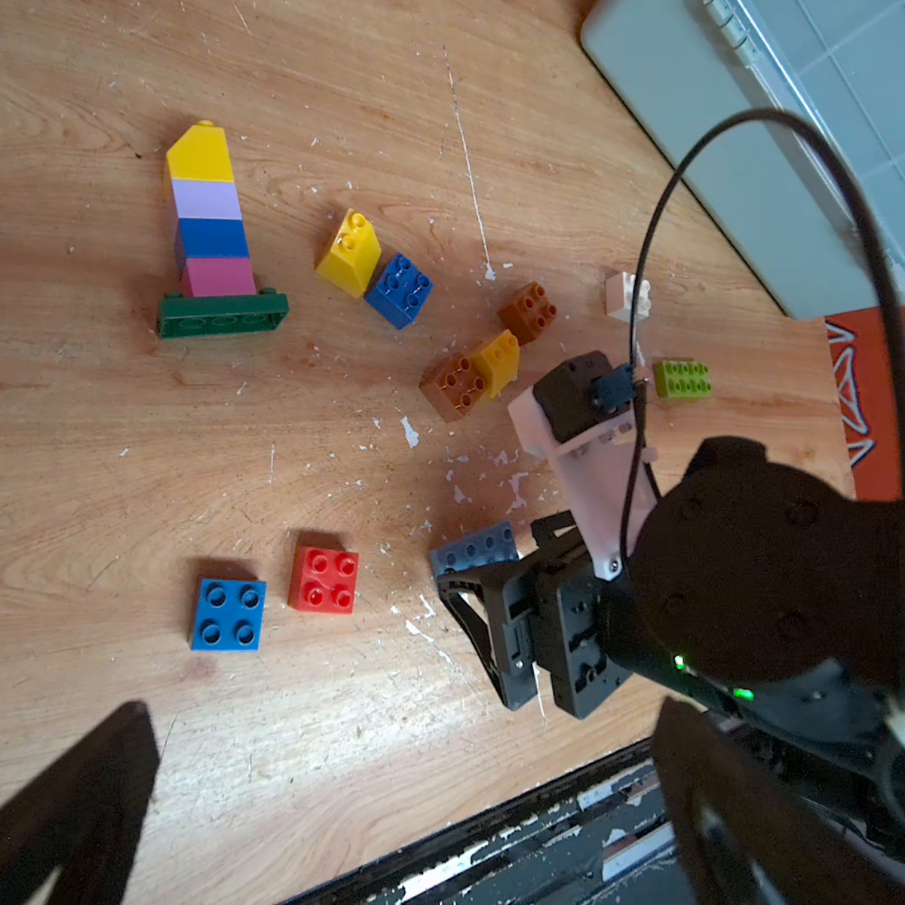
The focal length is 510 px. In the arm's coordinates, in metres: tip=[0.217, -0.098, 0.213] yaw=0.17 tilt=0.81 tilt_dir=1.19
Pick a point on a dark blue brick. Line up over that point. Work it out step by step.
Dark blue brick: pixel (234, 601)
Going straight down, the gripper lands at: (225, 613)
Error right in the picture ≈ 0.004 m
Error up in the picture ≈ 0.005 m
Picture right, in the arm's axes = (cos(yaw), sin(yaw)) = (cos(0.17), sin(0.17)) = (0.986, 0.169)
Picture up, in the arm's axes = (-sin(yaw), cos(yaw)) = (-0.169, 0.986)
Move = error right * picture right + error up * picture up = 0.004 * (0.986, 0.169) + 0.005 * (-0.169, 0.986) = (0.003, 0.006) m
Goal = tip + move = (0.217, -0.098) + (0.003, 0.006) = (0.220, -0.092) m
Length of the move = sqrt(0.003^2 + 0.006^2) = 0.007 m
Lined up before moving (within 0.02 m)? 0.007 < 0.02, so yes
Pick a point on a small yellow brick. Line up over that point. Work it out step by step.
Small yellow brick: pixel (349, 262)
Going straight down, the gripper lands at: (225, 613)
Error right in the picture ≈ 0.058 m
Error up in the picture ≈ 0.187 m
Picture right, in the arm's axes = (cos(yaw), sin(yaw)) = (cos(0.17), sin(0.17)) = (0.986, 0.169)
Picture up, in the arm's axes = (-sin(yaw), cos(yaw)) = (-0.169, 0.986)
Move = error right * picture right + error up * picture up = 0.058 * (0.986, 0.169) + 0.187 * (-0.169, 0.986) = (0.026, 0.194) m
Goal = tip + move = (0.217, -0.098) + (0.026, 0.194) = (0.243, 0.096) m
Length of the move = sqrt(0.026^2 + 0.194^2) = 0.196 m
Lined up before moving (within 0.02 m)? 0.196 >= 0.02, so no
